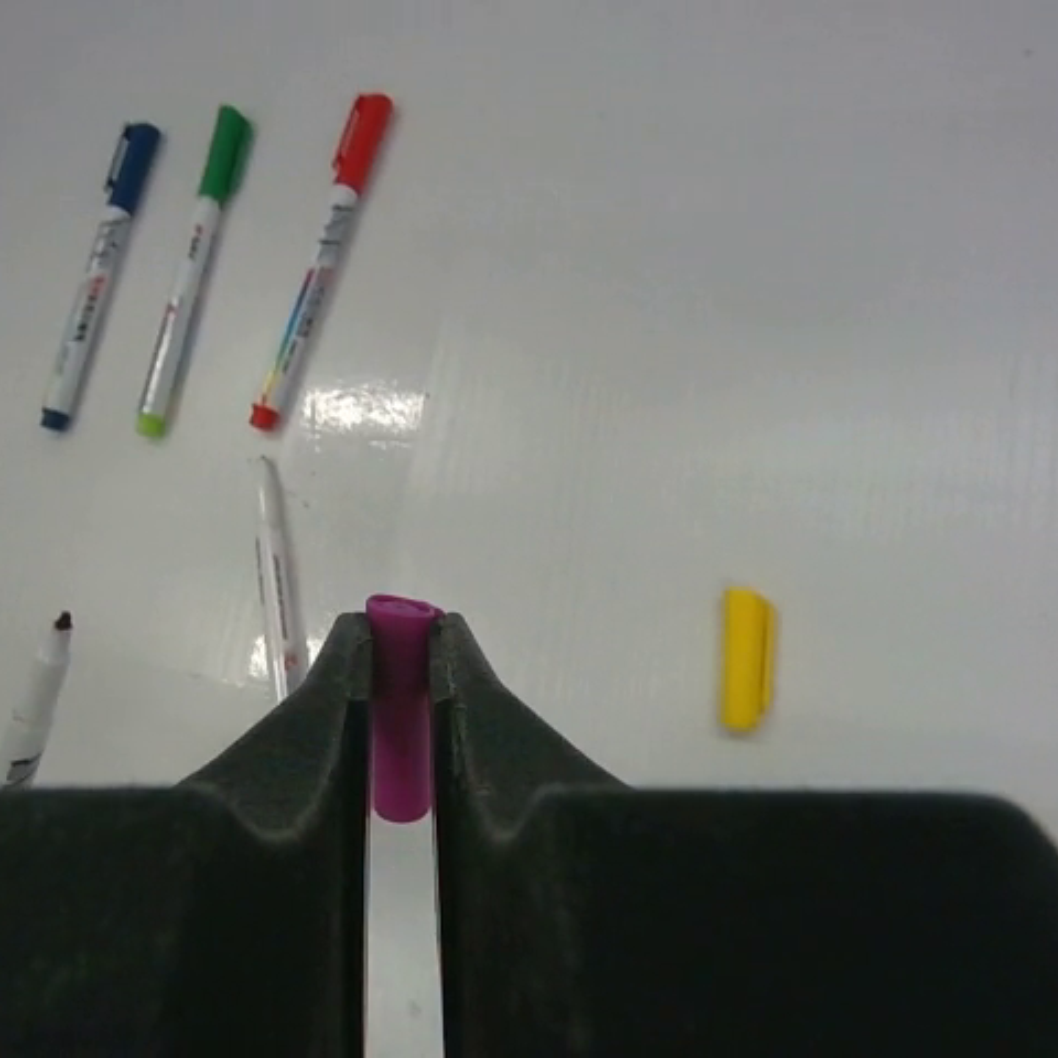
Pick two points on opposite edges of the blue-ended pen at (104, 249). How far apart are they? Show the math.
Actual size ~ 13.9 cm
Endpoints: (48, 428), (144, 124)
Size in the image = sqrt((144 - 48)**2 + (428 - 124)**2) = 319 px
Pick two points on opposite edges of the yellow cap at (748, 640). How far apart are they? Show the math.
Actual size ~ 4.2 cm
Endpoints: (747, 733), (750, 589)
Size in the image = sqrt((750 - 747)**2 + (733 - 589)**2) = 144 px
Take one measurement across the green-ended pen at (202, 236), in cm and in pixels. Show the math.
Actual size ~ 14.0 cm
Endpoints: (149, 434), (237, 111)
Size in the image = sqrt((237 - 149)**2 + (434 - 111)**2) = 335 px
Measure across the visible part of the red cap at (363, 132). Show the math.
Actual size ~ 3.7 cm
Endpoints: (344, 183), (377, 96)
Size in the image = sqrt((377 - 344)**2 + (183 - 96)**2) = 93 px
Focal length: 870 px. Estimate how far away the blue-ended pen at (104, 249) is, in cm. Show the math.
Depth = focal length * actual size / size in the image = 870 * 13.9 / 319 = 37.9 cm
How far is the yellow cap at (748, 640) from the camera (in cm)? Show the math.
Depth = focal length * actual size / size in the image = 870 * 4.2 / 144 = 25.4 cm
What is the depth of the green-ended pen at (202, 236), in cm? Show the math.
Depth = focal length * actual size / size in the image = 870 * 14.0 / 335 = 36.4 cm
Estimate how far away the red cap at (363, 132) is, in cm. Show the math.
Depth = focal length * actual size / size in the image = 870 * 3.7 / 93 = 34.6 cm
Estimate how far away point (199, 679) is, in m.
0.317
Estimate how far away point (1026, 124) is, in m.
0.266
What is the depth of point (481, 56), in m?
0.335
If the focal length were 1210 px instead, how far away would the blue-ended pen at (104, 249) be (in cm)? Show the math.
Depth = focal length * actual size / size in the image = 1210 * 13.9 / 319 = 52.7 cm
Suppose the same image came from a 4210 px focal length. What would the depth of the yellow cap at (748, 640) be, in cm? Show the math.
Depth = focal length * actual size / size in the image = 4210 * 4.2 / 144 = 122.8 cm
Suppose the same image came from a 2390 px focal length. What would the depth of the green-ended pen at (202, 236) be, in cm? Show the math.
Depth = focal length * actual size / size in the image = 2390 * 14.0 / 335 = 99.9 cm
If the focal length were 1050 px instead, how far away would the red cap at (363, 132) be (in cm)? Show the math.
Depth = focal length * actual size / size in the image = 1050 * 3.7 / 93 = 41.8 cm
